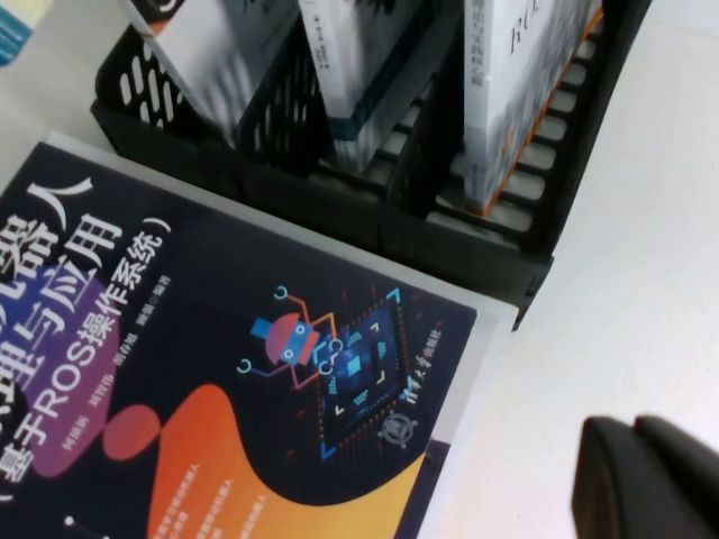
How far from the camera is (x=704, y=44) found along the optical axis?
1.592 ft

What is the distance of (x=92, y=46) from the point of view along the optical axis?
475 mm

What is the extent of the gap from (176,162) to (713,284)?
32.1 centimetres

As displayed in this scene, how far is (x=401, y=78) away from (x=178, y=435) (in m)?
0.267

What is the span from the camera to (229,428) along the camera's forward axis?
299 mm

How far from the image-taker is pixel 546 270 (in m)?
0.319

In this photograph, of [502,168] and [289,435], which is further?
[502,168]

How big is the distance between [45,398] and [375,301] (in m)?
0.155

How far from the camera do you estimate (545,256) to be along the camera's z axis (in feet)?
1.050

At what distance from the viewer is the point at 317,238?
1.160 ft

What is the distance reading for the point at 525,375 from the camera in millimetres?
390

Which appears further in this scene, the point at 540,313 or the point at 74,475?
the point at 540,313

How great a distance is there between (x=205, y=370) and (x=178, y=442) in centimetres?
3.4

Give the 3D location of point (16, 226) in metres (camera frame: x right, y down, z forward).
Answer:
(-0.171, -0.029, 0.344)

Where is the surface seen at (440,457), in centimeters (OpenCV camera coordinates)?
(4.0, 8.3, 32.7)

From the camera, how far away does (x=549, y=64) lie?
417mm

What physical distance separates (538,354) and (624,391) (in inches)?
1.96

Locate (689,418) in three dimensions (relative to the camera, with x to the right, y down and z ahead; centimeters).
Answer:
(18.2, 7.4, 37.8)

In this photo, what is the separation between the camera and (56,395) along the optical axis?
0.308 meters

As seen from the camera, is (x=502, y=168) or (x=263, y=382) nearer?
(x=263, y=382)

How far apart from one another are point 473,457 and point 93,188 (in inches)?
9.66
